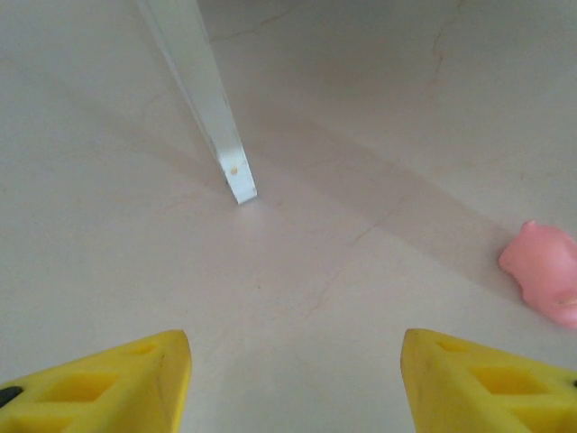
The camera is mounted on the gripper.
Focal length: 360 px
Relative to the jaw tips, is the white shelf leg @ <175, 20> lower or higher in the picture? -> higher
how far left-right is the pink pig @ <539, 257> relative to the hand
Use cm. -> 10.7 cm right
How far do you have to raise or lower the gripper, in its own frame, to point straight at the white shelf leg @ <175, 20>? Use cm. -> 7.8 cm up
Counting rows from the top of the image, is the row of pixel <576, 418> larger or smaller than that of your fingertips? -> larger
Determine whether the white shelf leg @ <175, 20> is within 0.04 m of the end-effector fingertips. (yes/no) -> no
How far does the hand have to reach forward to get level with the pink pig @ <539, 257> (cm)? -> roughly 6.2 cm
